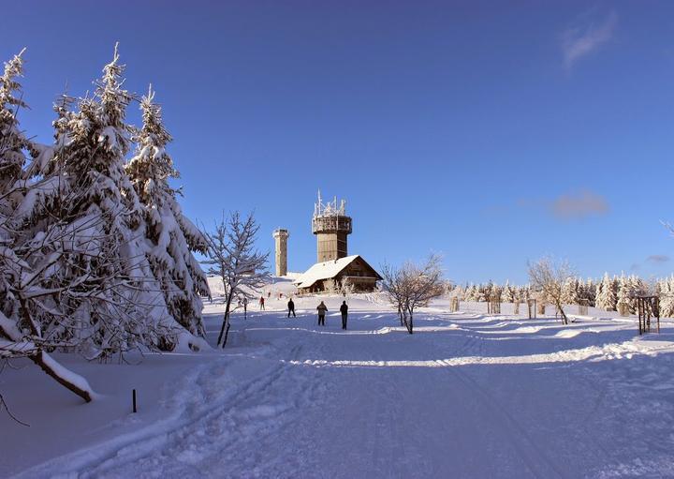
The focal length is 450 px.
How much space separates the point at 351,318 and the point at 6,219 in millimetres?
35204

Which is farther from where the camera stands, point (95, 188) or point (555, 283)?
point (555, 283)

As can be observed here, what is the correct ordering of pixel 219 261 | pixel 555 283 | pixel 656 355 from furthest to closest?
pixel 555 283 → pixel 219 261 → pixel 656 355

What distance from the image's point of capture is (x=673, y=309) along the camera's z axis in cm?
6944

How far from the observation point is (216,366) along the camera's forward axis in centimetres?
1191

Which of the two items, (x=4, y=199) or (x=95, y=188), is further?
(x=95, y=188)

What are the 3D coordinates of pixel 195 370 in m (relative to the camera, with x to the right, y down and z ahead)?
(-3.44, 3.18, 10.94)

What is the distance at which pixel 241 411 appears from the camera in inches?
336

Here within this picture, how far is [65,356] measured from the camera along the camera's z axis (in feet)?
41.8

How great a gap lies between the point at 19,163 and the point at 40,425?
1045cm

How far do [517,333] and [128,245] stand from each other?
2038 centimetres

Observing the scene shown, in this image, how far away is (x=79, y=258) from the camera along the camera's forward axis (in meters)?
13.3

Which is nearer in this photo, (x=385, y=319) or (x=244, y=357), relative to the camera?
(x=244, y=357)

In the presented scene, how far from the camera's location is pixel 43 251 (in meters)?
9.29

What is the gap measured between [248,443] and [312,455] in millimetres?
1140

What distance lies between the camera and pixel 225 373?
11.1 m

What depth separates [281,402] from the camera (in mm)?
9523

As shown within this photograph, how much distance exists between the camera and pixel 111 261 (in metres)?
8.61

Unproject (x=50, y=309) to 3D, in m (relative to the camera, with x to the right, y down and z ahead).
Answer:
(-4.31, 1.06, 6.79)

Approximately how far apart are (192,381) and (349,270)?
63840 millimetres

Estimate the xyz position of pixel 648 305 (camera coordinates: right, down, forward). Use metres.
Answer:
(14.63, 3.08, 21.22)

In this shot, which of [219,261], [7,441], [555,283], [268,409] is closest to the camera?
[7,441]

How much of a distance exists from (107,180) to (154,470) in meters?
11.0
